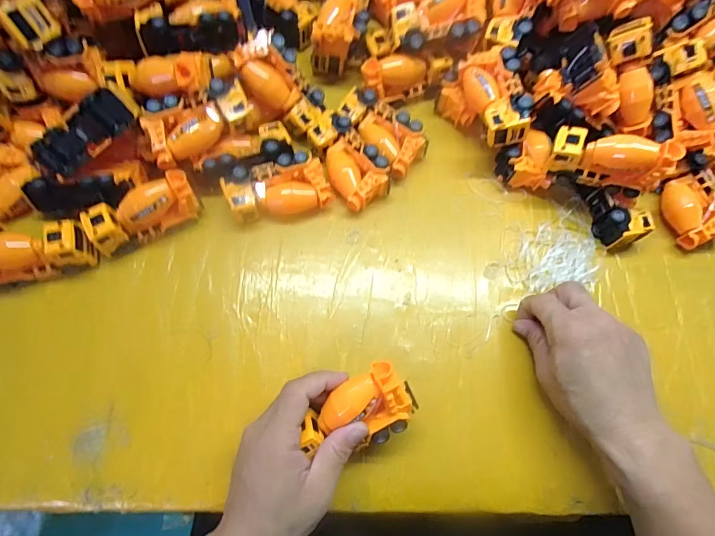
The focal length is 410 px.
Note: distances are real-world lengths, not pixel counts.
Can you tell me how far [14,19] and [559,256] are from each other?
21.82 inches

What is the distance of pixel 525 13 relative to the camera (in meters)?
0.444

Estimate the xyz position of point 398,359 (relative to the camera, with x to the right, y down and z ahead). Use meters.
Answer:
(0.039, 0.087, 0.388)

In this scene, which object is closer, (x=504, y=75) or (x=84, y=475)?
(x=84, y=475)

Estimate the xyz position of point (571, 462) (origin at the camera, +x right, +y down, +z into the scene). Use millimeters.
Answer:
(186, 170, 354)

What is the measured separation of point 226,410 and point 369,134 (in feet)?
1.023

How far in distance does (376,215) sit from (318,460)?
0.251m

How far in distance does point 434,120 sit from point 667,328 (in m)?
0.328

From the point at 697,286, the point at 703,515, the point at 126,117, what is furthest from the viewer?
the point at 697,286

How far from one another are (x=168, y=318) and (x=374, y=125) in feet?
0.963

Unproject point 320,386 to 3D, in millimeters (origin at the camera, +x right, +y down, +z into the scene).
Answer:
(-28, 90, 311)

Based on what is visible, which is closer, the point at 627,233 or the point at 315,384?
the point at 315,384

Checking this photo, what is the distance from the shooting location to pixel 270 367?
38.1cm

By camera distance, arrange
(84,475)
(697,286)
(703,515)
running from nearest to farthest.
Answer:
(703,515) → (84,475) → (697,286)

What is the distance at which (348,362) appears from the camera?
38.6 centimetres

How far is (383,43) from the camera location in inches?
18.79

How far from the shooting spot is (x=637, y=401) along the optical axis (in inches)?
11.93

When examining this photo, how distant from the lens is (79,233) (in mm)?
389

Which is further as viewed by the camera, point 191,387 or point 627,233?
point 627,233

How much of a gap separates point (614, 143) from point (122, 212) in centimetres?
46.2

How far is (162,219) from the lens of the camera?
1.343 feet

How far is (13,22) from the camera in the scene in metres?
0.374

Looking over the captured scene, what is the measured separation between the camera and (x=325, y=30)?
45.1 centimetres
